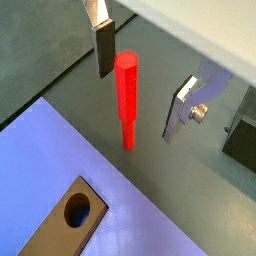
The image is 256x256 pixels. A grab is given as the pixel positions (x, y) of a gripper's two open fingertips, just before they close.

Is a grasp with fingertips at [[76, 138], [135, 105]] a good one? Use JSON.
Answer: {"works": false, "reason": "finger_hits_object"}

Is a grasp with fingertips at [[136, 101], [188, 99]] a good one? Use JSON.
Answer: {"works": false, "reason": "finger_hits_object"}

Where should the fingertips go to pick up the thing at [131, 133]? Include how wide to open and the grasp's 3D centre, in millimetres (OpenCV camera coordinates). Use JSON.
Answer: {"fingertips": [[105, 94], [147, 92]], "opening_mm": 43, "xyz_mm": [2, -28, 163]}

